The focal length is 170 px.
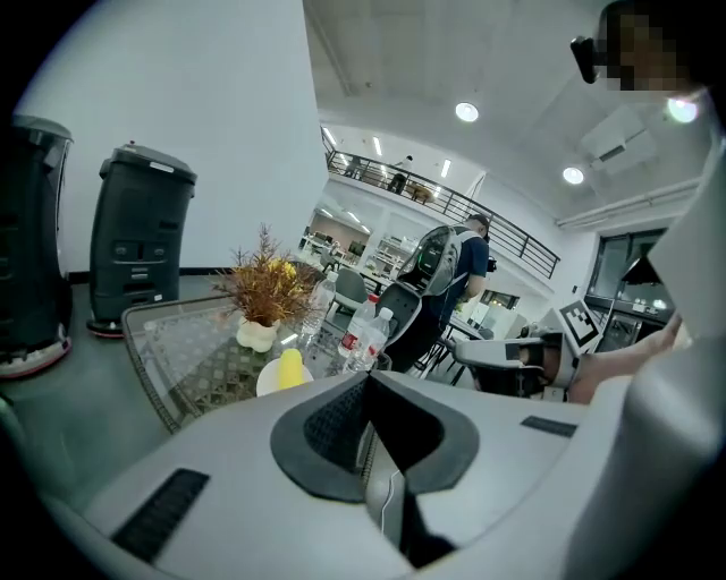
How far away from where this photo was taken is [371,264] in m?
2.456

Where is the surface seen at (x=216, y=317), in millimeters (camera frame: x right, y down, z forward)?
(-436, 82, 407)

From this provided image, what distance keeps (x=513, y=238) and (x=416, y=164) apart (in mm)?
3753

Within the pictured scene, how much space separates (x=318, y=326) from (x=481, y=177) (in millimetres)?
6262

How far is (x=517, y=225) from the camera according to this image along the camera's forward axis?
3.983m

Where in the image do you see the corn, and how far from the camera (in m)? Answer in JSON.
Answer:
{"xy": [292, 368], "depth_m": 0.339}

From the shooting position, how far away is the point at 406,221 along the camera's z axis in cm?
452.8

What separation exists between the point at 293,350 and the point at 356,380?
0.349 meters

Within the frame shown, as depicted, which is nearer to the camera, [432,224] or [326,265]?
[326,265]

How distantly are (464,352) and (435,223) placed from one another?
4873mm

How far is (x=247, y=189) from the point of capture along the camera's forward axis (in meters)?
1.489

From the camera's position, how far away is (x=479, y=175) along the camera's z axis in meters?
4.137

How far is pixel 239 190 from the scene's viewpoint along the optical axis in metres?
1.393

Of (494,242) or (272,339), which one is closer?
(272,339)

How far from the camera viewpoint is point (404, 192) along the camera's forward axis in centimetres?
469.8

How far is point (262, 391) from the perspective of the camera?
0.286 metres

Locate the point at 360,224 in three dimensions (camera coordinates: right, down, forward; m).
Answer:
(-0.163, -2.130, 5.389)

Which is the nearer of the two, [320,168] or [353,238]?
[320,168]
